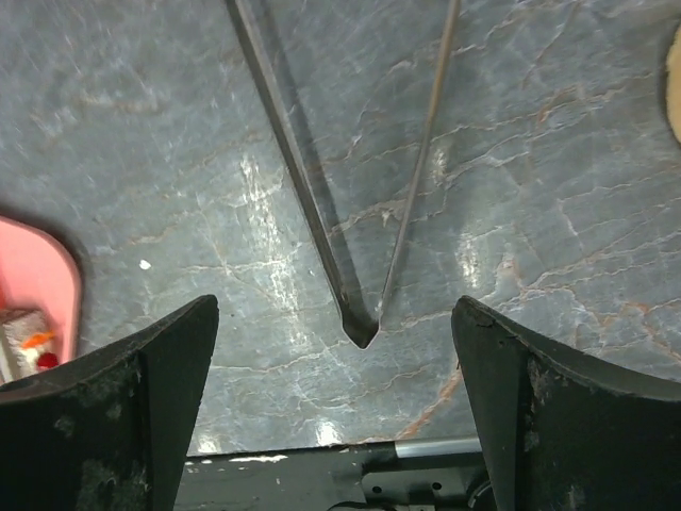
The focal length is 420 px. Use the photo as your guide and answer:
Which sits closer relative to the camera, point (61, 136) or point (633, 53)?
point (633, 53)

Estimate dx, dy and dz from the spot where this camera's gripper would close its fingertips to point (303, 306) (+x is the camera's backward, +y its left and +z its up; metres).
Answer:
(-0.111, 0.020, -0.013)

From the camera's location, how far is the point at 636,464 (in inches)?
2.39

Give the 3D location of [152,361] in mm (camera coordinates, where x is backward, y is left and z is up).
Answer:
(-99, 45, -25)

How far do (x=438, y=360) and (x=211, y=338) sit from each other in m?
0.158

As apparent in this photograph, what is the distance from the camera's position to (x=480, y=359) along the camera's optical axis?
122 mm

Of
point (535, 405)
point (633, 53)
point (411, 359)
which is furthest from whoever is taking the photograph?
point (411, 359)

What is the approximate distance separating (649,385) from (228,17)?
0.237m

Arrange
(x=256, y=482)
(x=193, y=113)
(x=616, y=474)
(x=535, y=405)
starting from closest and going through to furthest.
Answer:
(x=616, y=474) < (x=535, y=405) < (x=193, y=113) < (x=256, y=482)

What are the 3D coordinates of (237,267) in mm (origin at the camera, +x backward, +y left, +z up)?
(-260, 63, -7)

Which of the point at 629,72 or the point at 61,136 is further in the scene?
the point at 61,136

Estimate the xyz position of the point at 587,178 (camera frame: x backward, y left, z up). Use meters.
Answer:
(-0.215, -0.129, 0.041)

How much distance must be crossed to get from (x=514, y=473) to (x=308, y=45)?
20.8cm

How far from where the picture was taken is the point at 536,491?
0.293ft

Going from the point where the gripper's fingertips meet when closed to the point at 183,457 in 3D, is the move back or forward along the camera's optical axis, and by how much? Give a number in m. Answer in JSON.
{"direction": "back", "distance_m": 0.030}

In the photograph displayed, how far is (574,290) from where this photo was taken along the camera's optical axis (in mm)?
232

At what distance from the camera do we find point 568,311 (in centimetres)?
23.6

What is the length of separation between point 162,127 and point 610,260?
0.860ft

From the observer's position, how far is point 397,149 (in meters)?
0.225

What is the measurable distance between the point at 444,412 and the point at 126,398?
22.4cm

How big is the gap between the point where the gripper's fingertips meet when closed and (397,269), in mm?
102

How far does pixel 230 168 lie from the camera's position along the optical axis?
0.242 m

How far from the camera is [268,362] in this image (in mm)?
276

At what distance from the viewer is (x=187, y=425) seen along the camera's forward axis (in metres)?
0.122

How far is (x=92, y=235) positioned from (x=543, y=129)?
0.904 feet

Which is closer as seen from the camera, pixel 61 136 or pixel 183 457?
pixel 183 457

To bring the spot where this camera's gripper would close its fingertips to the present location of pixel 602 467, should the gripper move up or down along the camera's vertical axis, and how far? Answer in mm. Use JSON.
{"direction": "down", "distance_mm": 17}
